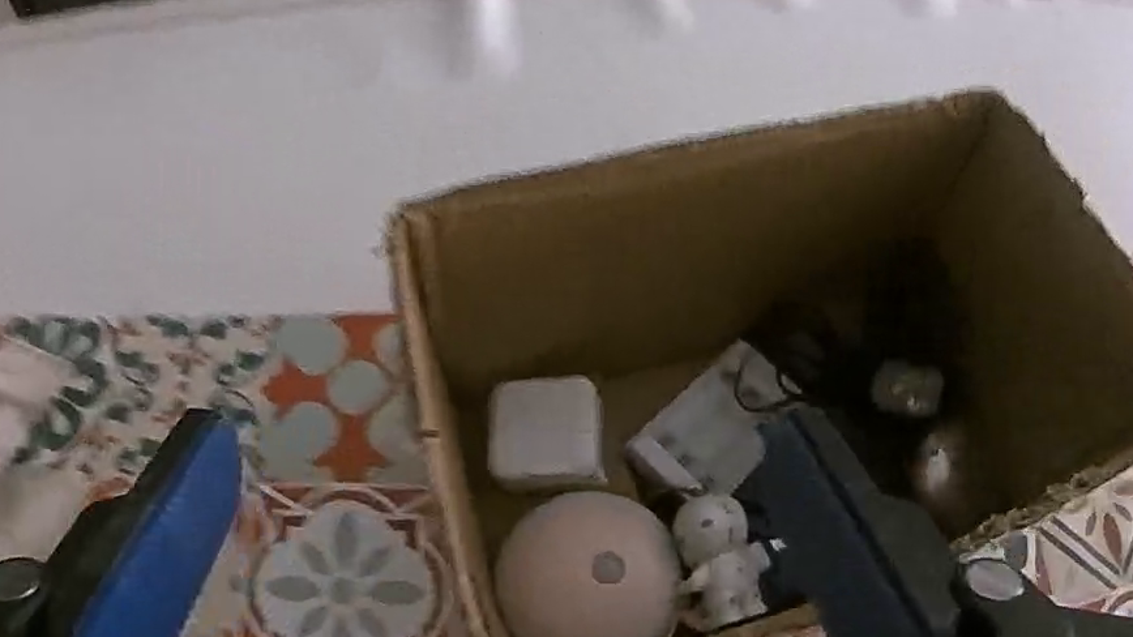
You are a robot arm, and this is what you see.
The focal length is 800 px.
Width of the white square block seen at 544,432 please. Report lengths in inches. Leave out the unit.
1.8
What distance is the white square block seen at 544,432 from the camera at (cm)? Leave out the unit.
31.5
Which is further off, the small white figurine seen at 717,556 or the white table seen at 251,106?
white table
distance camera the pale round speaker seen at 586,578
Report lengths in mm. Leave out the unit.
274
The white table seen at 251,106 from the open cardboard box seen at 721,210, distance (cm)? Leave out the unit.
34.5
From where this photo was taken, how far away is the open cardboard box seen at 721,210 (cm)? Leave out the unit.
28.2
